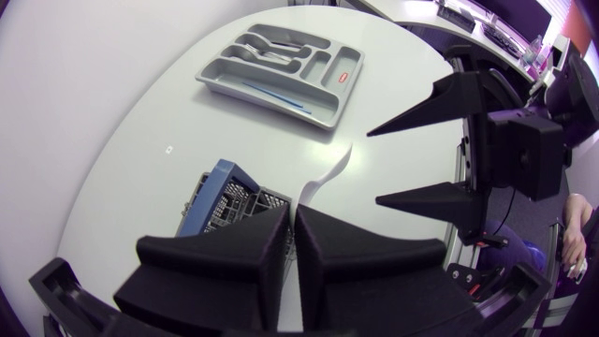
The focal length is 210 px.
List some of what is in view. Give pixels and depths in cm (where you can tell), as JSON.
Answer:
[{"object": "spoon", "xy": [328, 173]}, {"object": "blue utensil", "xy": [277, 95]}, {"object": "organizer", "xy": [342, 79], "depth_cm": 49.6}]

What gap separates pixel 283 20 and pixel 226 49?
0.30 m

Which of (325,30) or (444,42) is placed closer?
(325,30)

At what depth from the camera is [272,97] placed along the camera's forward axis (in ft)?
1.58

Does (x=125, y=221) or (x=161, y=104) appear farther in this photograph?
(x=161, y=104)

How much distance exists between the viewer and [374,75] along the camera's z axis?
1.668 feet

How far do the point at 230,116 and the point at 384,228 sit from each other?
1.295 feet

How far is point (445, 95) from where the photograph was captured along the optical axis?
0.353ft

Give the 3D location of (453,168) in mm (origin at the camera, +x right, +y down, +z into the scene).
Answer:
(362, 36, 370)

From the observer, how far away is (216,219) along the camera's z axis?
238 millimetres

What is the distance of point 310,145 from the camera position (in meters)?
0.42

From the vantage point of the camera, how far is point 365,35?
60.9 cm

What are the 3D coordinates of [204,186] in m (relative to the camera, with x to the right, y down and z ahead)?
(-0.071, 0.028, 0.163)

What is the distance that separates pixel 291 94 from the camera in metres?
0.48

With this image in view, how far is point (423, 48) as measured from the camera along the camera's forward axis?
580mm

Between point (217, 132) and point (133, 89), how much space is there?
1.221 feet

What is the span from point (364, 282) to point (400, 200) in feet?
0.41

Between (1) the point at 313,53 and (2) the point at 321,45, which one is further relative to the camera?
(2) the point at 321,45
